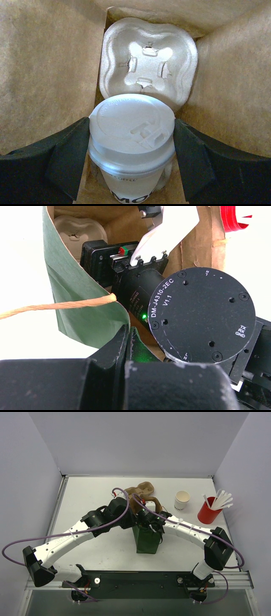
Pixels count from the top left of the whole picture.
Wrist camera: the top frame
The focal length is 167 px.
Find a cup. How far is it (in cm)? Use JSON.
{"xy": [131, 128], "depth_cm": 13.6}
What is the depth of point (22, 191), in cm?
6.1
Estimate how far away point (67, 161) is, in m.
0.096
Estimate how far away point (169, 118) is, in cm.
14.4
